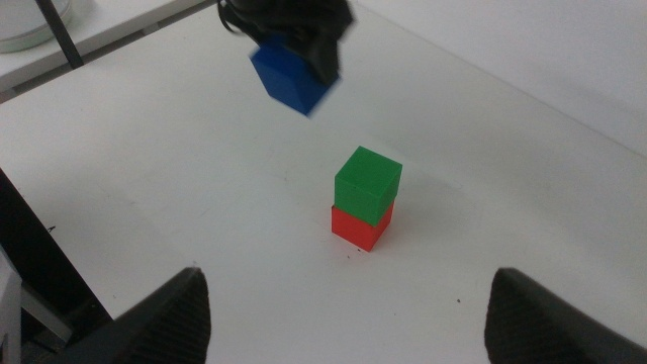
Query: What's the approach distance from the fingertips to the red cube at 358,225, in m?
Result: ~0.334 metres
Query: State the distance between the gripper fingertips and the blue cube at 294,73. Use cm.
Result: ~26.8 centimetres
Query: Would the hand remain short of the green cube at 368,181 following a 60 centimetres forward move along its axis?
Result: no
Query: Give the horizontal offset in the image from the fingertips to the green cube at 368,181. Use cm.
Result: right: 3.7 centimetres
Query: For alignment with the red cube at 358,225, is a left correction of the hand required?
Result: no
